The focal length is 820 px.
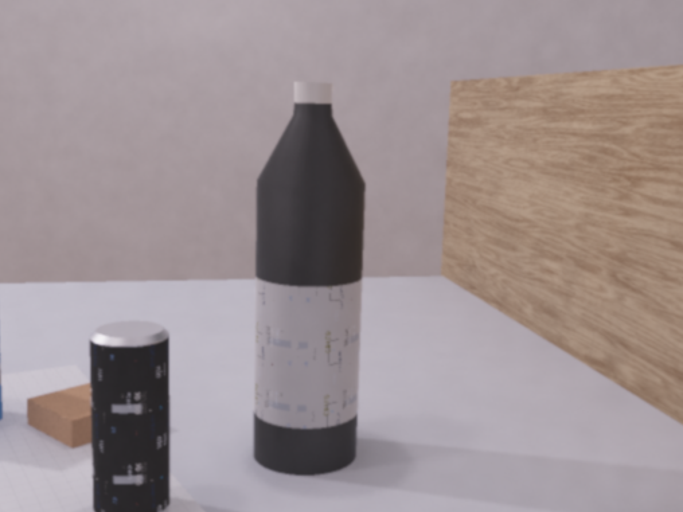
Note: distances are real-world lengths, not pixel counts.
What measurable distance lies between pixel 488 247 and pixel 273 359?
67.6 cm

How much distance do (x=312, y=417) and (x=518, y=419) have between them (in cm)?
24.0

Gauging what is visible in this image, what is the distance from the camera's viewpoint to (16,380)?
2.826ft

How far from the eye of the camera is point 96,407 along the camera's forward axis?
0.56 m

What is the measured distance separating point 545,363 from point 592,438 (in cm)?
22.7

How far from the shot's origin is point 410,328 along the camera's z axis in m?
1.11

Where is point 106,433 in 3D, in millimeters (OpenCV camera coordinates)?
(-158, 120, 561)

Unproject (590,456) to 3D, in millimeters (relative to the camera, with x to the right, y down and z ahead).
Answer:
(218, 175, 710)

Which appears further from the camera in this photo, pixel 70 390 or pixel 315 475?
pixel 70 390

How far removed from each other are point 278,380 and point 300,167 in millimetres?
170

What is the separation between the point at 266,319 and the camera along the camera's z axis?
25.65 inches

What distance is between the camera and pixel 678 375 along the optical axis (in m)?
0.79

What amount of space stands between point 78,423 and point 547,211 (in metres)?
0.64

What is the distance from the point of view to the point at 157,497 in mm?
579

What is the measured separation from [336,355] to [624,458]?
274mm

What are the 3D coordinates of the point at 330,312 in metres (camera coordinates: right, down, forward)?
(-0.009, 0.044, 0.641)

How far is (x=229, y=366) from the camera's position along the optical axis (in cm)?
93.2

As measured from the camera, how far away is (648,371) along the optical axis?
33.13 inches

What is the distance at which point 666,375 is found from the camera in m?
0.81

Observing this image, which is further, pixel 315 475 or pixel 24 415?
pixel 24 415
